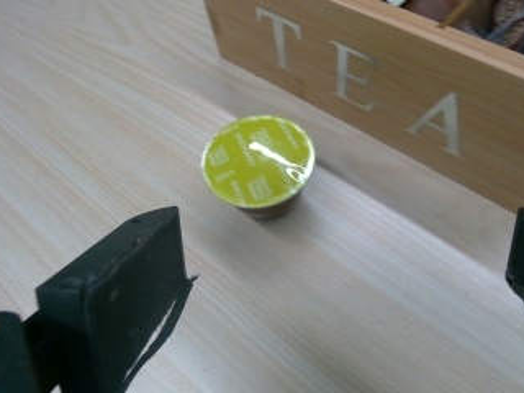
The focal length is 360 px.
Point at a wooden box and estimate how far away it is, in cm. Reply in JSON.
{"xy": [506, 121], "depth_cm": 15.1}
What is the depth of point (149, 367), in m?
0.156
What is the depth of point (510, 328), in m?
0.159
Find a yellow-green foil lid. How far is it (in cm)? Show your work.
Pixel: (257, 159)
Edges: (202, 162), (313, 162)
Apparent size = 313 - 202 = 111 px
True size ≈ 5.1 cm
Depth = focal length * true size / apparent size = 360 * 5.1 / 111 = 16.5 cm
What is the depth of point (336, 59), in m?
0.189
